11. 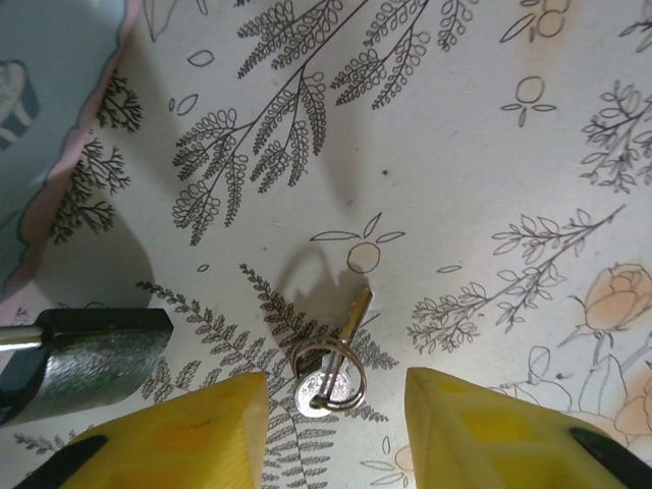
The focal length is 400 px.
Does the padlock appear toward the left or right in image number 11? left
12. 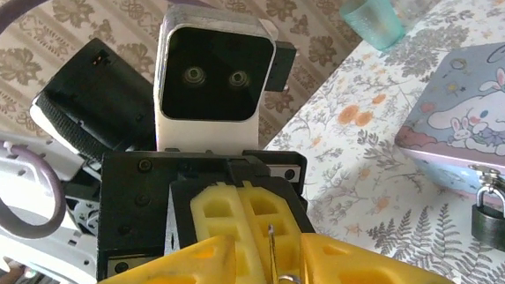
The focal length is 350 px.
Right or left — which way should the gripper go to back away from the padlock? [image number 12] left
